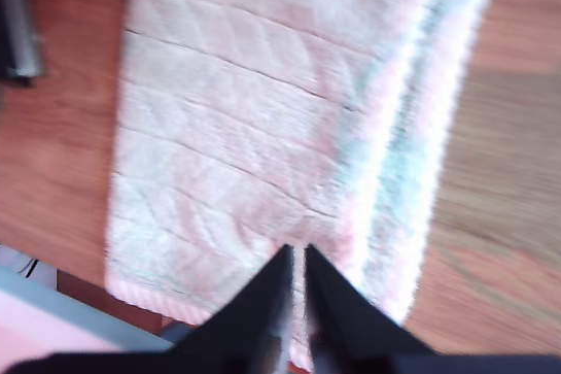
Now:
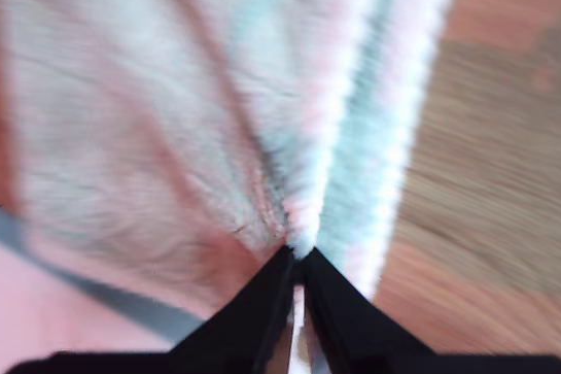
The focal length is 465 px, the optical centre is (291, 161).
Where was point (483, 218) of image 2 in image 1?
[519, 218]
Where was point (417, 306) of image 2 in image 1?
[472, 305]
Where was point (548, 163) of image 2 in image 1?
[560, 168]
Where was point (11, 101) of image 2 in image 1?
[114, 168]
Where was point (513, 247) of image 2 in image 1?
[544, 239]
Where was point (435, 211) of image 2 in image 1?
[482, 217]
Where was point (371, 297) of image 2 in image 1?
[432, 304]
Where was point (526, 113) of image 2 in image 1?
[540, 134]
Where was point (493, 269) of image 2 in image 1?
[531, 260]
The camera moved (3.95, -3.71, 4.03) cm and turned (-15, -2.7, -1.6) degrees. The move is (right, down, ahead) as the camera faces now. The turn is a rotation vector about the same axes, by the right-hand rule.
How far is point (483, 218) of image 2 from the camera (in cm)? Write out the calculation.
In image 1: (519, 218)
Lens distortion: small
Without the rotation = (519, 218) rotated by (15, 2.7, 1.6) degrees = (547, 102)
Parallax in y = 102 - 218 = -116 px
Pixels from centre = 102 - 161 = -59 px
Depth = (focal length × move down - pixels from centre × move ahead) / parallax = (465 × (-3.71) - (-59) × 4.03) / (-116) = (-1725.15 - (-237.77)) / (-116) = -1487.38 / (-116) = 12.8 cm
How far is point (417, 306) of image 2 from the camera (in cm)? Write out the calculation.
In image 1: (472, 305)
Lens distortion: small
Without the rotation = (472, 305) rotated by (15, 2.7, 1.6) degrees = (486, 185)
Parallax in y = 185 - 306 = -121 px
Pixels from centre = 185 - 161 = 24 px
Depth = (focal length × move down - pixels from centre × move ahead) / parallax = (465 × (-3.71) - 24 × 4.03) / (-121) = (-1725.15 - 96.72) / (-121) = -1821.87 / (-121) = 15.1 cm
